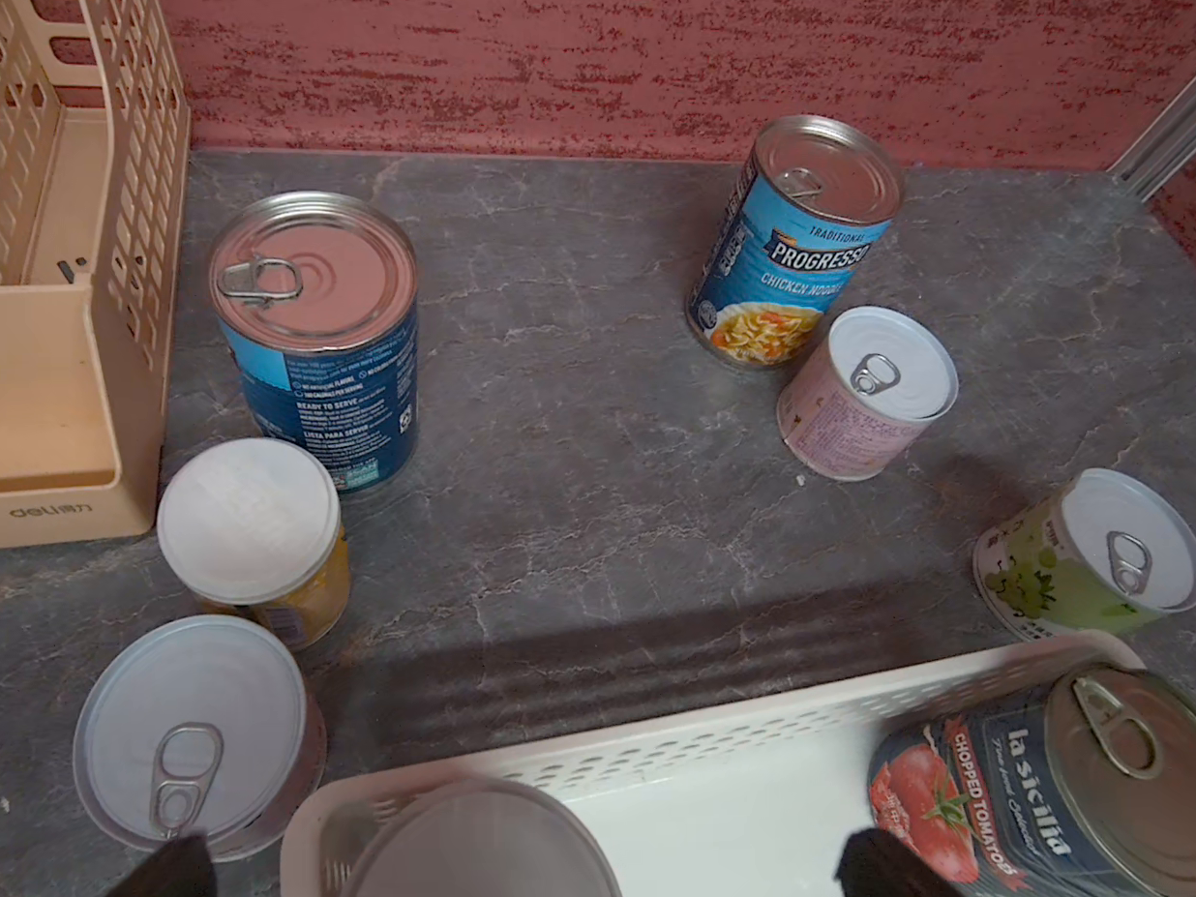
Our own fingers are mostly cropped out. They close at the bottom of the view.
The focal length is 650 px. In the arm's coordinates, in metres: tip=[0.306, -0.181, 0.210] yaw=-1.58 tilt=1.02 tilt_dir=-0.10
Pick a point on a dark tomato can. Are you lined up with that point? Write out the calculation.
Dark tomato can: at (1063, 793)
Where the gripper would land if lowered vertically: (486, 883)
Error right in the picture ≈ 0.193 m
Error up in the picture ≈ 0.026 m
Picture right, in the arm's axes = (cos(yaw), sin(yaw)) = (cos(-1.58), sin(-1.58)) = (-0.009, -1.000)
Picture up, in the arm's axes = (-sin(yaw), cos(yaw)) = (1.000, -0.009)
Move = error right * picture right + error up * picture up = 0.193 * (-0.009, -1.000) + 0.026 * (1.000, -0.009) = (0.024, -0.193) m
Goal = tip + move = (0.306, -0.181) + (0.024, -0.193) = (0.330, -0.374) m
Length of the move = sqrt(0.024^2 + (-0.193)^2) = 0.194 m
Lined up (within 0.02 m)? 0.194 >= 0.02, so no
